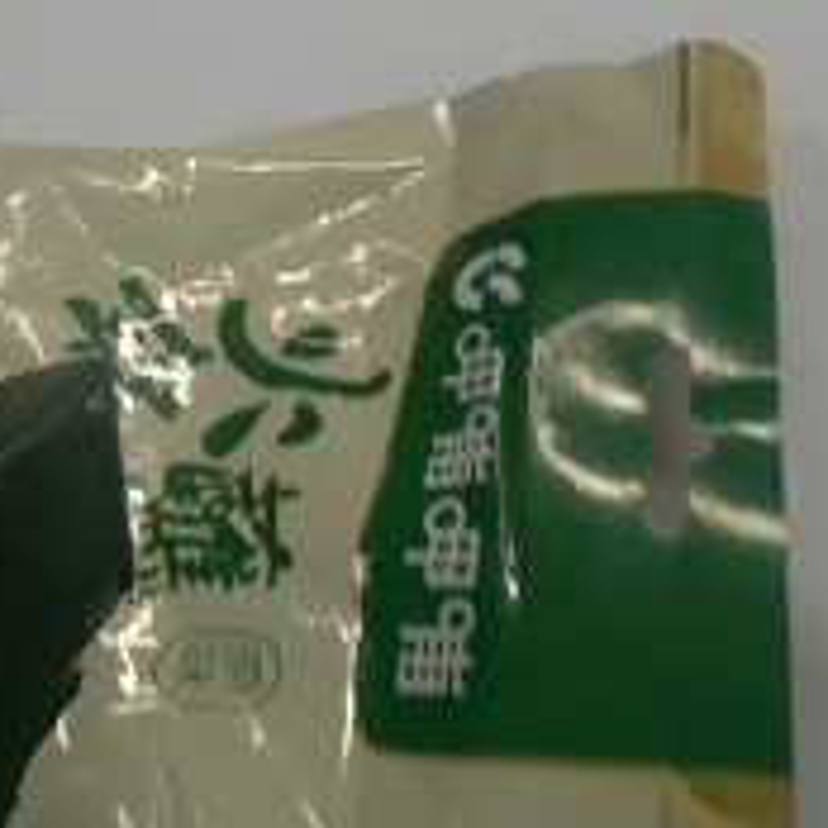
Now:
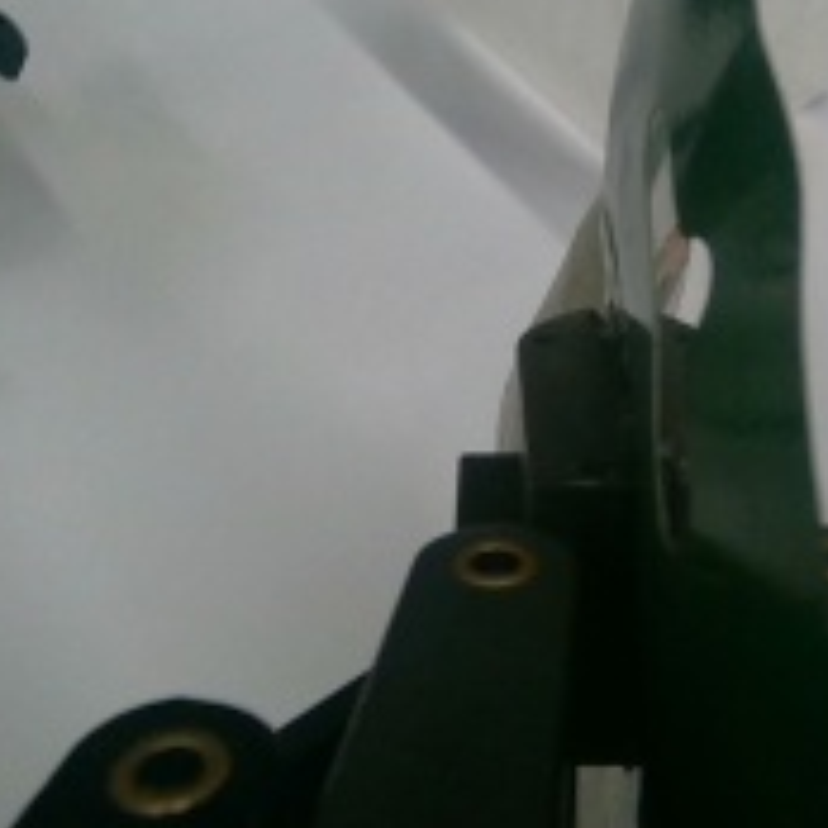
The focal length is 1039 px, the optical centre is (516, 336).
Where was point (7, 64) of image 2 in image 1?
out of view
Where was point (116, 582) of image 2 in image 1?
out of view
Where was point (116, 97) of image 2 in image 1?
out of view
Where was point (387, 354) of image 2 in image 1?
out of view
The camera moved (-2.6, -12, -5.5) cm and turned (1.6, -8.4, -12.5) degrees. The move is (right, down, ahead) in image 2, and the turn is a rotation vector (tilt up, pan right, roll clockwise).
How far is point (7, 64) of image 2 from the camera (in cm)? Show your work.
Same point in image 1: out of view, so can't triangulate
Depth: about 31.7 cm
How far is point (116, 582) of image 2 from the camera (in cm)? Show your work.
Same point in image 1: out of view, so can't triangulate
Depth: about 26.8 cm
